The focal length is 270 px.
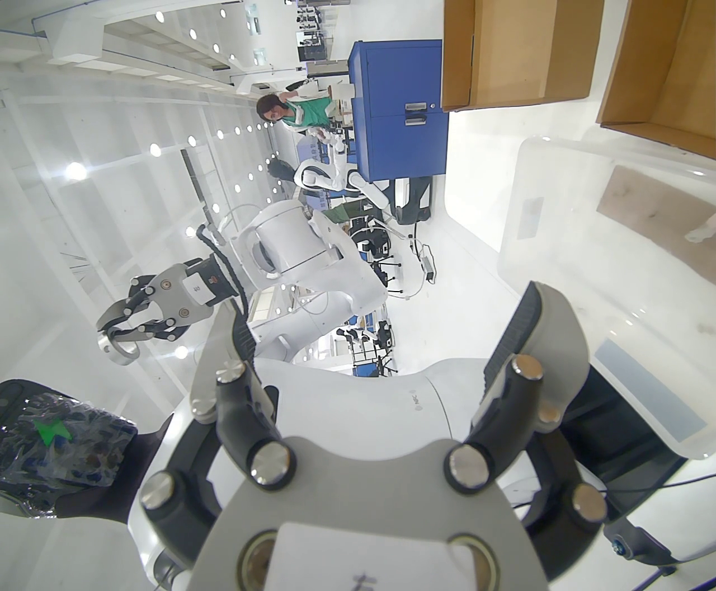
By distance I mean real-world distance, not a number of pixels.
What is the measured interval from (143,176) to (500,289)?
189.43 inches

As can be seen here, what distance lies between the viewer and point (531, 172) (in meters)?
0.34

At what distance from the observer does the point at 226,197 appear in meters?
5.50

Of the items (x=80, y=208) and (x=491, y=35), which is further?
(x=80, y=208)

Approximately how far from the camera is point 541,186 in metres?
0.36

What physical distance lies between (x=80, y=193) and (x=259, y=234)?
404.5cm

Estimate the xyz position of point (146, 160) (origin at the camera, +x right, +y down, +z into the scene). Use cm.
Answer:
(-323.5, -177.5, 373.3)

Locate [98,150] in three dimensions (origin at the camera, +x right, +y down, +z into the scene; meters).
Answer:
(-3.282, -1.596, 2.999)

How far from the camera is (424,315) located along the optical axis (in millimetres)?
2883

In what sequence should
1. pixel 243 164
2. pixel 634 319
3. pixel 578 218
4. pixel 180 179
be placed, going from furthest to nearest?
pixel 243 164, pixel 180 179, pixel 578 218, pixel 634 319

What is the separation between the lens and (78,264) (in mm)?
2729

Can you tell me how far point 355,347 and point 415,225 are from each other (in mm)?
2362

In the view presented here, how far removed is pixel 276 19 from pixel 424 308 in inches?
242.60

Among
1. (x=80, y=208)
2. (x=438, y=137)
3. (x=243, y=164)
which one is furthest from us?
(x=243, y=164)

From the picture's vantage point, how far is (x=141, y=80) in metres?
3.62

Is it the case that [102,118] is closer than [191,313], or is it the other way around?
[191,313]

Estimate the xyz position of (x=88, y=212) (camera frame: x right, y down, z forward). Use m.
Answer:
(-3.241, -0.799, 2.881)

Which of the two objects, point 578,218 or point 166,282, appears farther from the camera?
point 578,218

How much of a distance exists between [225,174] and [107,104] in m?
2.43

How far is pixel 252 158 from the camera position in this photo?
20.266 feet

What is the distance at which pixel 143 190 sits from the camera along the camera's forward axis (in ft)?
12.06

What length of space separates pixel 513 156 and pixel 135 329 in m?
0.63

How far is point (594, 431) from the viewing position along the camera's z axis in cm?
68.0
